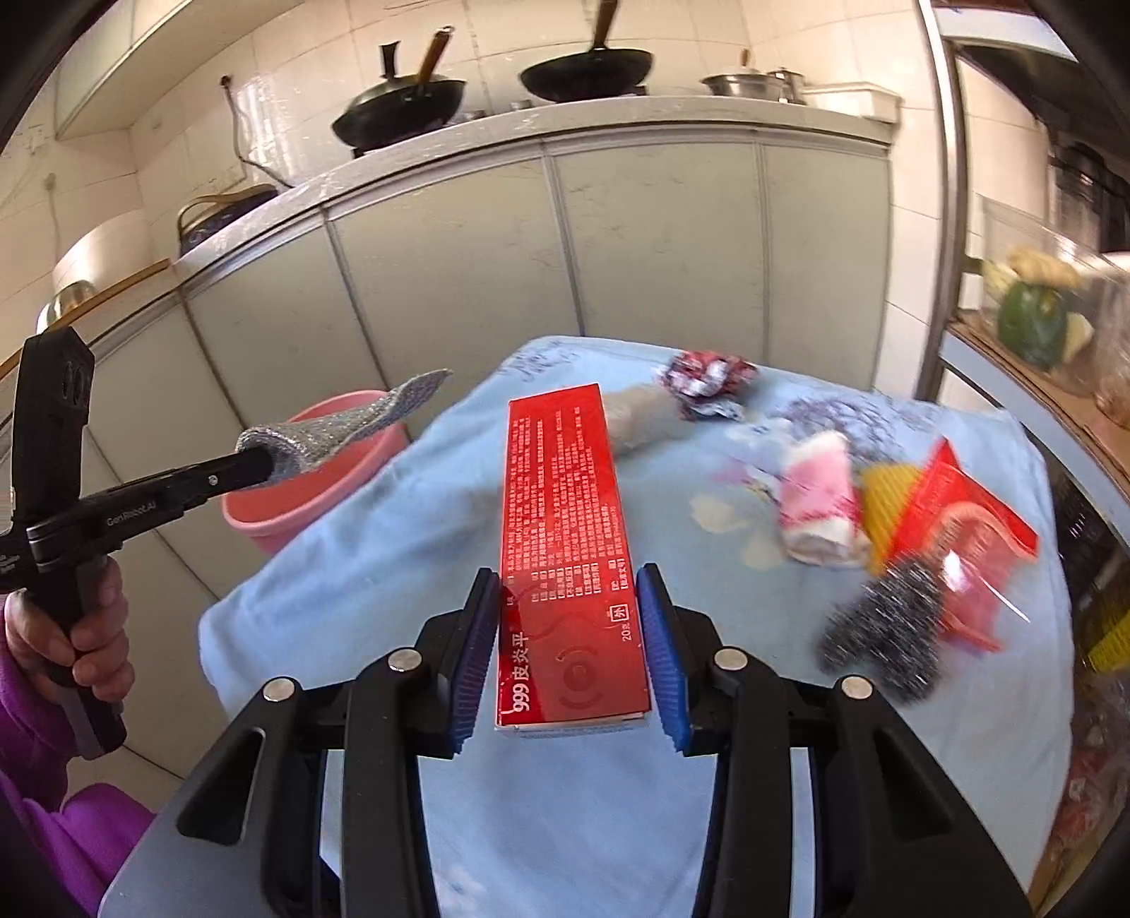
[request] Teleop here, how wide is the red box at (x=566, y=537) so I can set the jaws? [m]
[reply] ~0.04 m
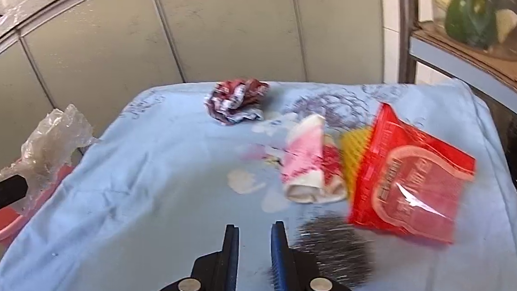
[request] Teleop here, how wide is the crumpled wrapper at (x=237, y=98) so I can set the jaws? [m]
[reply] ~0.07 m
